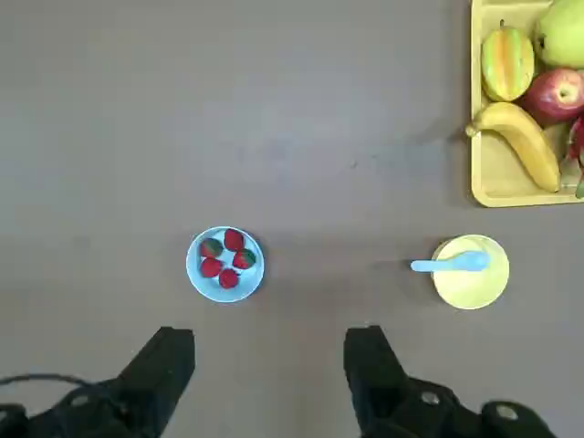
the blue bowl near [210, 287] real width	120 mm
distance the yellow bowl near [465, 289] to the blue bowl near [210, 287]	414 mm
